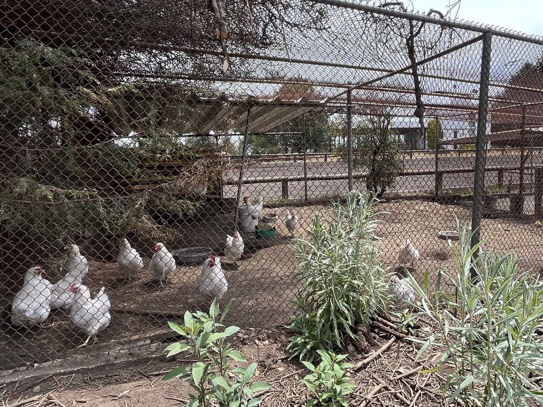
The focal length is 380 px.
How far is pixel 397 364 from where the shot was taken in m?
2.28

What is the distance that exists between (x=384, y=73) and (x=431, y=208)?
4588 millimetres

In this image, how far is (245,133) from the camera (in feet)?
14.4

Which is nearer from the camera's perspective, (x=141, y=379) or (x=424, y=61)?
(x=141, y=379)

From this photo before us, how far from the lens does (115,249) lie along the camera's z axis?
14.7ft

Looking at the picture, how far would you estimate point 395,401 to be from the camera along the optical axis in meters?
2.02

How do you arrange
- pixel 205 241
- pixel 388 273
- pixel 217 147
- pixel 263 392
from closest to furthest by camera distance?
pixel 263 392 < pixel 388 273 < pixel 217 147 < pixel 205 241

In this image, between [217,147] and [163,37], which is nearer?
[163,37]

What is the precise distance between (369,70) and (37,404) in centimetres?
347

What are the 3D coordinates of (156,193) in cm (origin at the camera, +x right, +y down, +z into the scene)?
(-85, -10, 324)

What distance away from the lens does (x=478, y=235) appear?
2.75 m

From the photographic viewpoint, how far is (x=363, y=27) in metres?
2.80

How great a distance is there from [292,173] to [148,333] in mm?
5107

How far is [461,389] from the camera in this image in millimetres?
1374

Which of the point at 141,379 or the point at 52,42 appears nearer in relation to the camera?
the point at 141,379

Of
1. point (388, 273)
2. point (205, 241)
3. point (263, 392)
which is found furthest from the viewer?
point (205, 241)

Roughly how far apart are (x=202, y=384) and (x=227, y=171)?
9.94 feet

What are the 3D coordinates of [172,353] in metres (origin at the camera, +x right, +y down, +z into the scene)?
(-0.37, 0.60, 1.71)

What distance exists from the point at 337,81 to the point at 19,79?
2676mm

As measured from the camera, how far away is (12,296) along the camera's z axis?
334 centimetres

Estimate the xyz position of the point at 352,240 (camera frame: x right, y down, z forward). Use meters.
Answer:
(0.56, 0.24, 2.50)

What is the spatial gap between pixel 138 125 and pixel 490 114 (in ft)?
18.1

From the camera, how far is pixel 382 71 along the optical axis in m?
3.77
